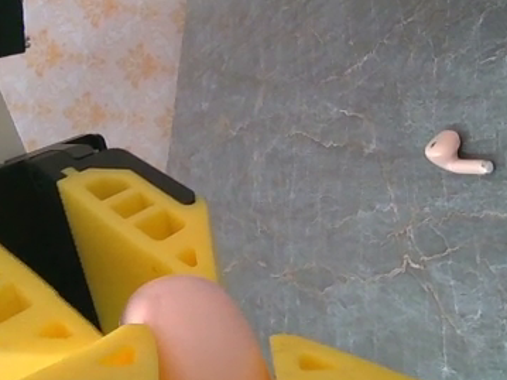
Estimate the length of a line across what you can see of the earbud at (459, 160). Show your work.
Real size: about 2.4 cm
Endpoints: (434, 139), (476, 174)
Size in pixels = sqrt((476 - 434)^2 + (174 - 139)^2) = 55 px
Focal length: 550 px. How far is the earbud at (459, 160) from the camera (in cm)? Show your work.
Distance = focal length * real size / size in pixels = 550 * 2.4 / 55 = 24.0 cm
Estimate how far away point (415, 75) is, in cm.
28.1
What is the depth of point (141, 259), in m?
0.131
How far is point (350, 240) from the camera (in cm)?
32.3
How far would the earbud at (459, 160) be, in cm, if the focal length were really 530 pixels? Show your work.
Distance = focal length * real size / size in pixels = 530 * 2.4 / 55 = 23.1 cm
